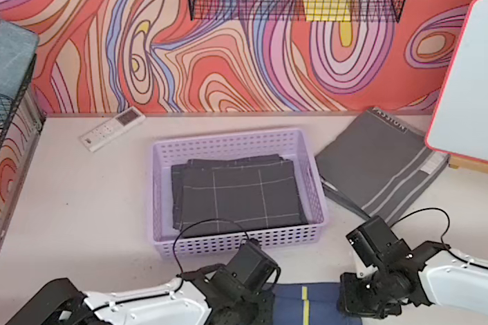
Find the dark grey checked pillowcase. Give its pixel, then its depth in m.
(258, 192), 1.050 m
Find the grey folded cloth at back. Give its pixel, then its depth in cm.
(376, 152), 113.9 cm
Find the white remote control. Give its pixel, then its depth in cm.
(127, 119), 120.2 cm
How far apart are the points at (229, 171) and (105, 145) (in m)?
0.31
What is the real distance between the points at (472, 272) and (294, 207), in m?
0.47
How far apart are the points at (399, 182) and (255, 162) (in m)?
0.31
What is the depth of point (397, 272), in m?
0.69
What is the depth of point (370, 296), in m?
0.79
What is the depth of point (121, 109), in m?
1.25
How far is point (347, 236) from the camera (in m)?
0.78
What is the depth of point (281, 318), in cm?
92.3
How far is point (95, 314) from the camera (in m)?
0.49
